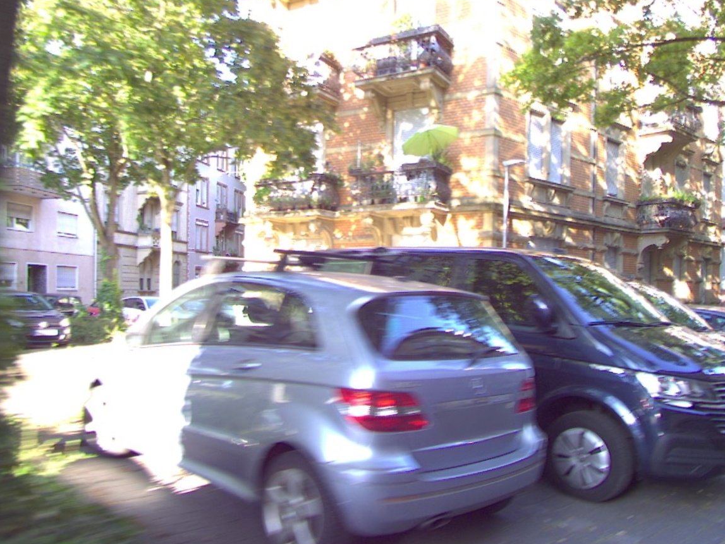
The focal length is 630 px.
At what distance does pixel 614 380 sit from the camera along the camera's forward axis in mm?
4719

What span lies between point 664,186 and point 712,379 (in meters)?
21.6

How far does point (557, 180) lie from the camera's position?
1846 cm

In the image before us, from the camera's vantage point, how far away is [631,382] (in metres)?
4.67

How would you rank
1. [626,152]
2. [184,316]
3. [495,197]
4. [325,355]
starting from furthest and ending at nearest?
[626,152] > [495,197] > [184,316] > [325,355]

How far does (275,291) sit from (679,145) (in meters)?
23.5

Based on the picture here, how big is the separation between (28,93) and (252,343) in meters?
1.86

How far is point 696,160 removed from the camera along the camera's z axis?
2618 cm

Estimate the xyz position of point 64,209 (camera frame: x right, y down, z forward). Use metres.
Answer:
(-16.40, -3.31, 33.79)

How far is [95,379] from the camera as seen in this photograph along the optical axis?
5.51 m

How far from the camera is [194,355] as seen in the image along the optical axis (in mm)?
4235

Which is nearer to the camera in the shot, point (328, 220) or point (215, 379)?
point (215, 379)

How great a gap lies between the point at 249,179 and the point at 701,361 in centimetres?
1599

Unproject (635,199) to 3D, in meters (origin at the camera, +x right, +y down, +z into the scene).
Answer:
(9.40, -2.38, 22.47)

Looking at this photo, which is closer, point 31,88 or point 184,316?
point 31,88

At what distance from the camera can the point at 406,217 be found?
57.9ft

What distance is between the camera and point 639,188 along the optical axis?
74.4 feet

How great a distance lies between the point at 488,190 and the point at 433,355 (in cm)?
1377

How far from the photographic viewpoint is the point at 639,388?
4.62 metres

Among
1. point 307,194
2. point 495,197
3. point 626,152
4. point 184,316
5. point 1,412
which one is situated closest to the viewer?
point 184,316

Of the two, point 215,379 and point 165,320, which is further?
point 165,320

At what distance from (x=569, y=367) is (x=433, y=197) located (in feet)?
41.0

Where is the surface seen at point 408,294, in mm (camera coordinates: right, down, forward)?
(259, 125, 3587)
